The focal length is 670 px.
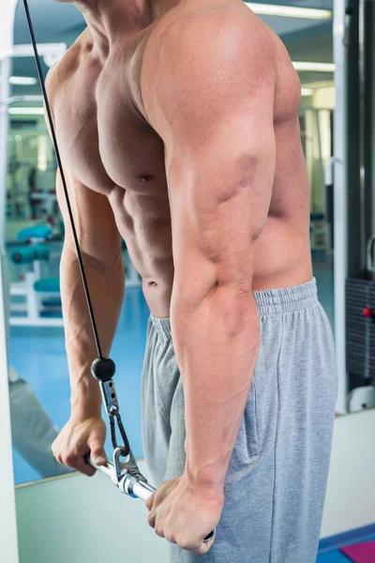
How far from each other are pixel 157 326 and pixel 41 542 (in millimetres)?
1064

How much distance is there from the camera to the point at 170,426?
1.31 m

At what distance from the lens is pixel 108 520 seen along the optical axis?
7.02 ft

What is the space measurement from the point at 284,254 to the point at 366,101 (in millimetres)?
1675

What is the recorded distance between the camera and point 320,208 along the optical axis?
260 cm

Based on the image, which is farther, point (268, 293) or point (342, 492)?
point (342, 492)

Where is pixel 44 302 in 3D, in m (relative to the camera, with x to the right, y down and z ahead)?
(-0.43, 0.06, 2.03)

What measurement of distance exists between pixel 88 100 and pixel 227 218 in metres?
0.45

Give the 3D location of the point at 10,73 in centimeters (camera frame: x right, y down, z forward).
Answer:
(-51, -59, 191)

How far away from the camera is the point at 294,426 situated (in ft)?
3.88

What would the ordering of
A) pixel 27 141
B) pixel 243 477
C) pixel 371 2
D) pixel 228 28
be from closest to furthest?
pixel 228 28
pixel 243 477
pixel 27 141
pixel 371 2

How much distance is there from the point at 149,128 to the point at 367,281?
1.78m

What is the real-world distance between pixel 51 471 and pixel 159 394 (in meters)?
0.95

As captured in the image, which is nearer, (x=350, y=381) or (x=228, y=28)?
(x=228, y=28)

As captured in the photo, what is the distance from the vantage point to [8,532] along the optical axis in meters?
1.35

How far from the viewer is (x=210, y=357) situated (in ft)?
3.15

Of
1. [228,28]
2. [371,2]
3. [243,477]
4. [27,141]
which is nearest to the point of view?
[228,28]

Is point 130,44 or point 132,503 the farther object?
point 132,503

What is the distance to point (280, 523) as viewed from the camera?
1.19 meters

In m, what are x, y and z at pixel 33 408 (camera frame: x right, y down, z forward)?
(-0.47, 0.39, 2.04)

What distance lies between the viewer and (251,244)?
0.95 metres

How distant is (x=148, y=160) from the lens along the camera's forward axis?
3.59 ft

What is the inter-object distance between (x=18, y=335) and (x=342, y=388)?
1.37 m
